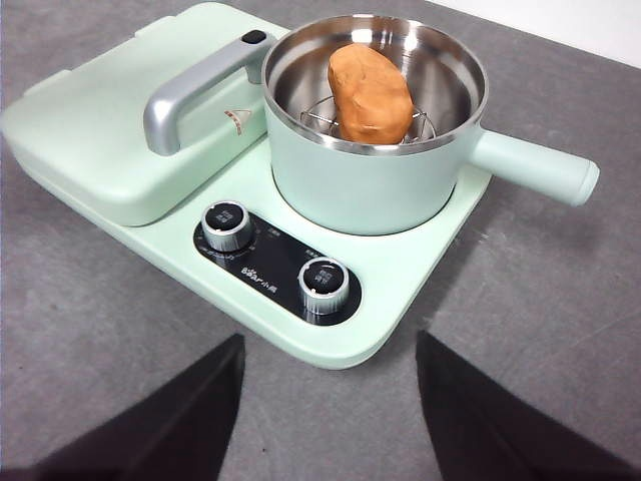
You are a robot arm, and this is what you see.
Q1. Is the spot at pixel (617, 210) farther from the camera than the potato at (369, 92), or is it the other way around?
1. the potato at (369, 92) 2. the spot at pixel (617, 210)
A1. 2

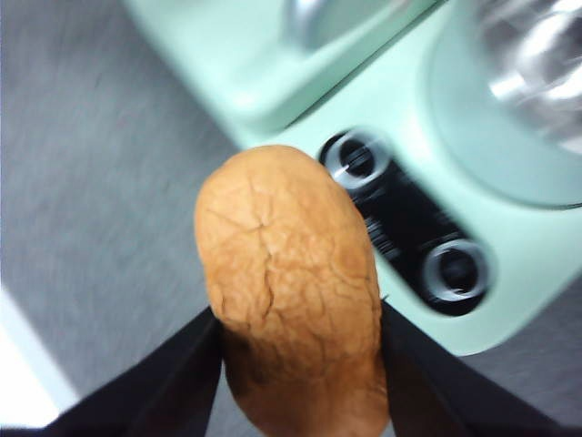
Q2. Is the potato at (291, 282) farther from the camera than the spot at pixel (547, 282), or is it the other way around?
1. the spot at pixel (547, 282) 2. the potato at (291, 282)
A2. 1

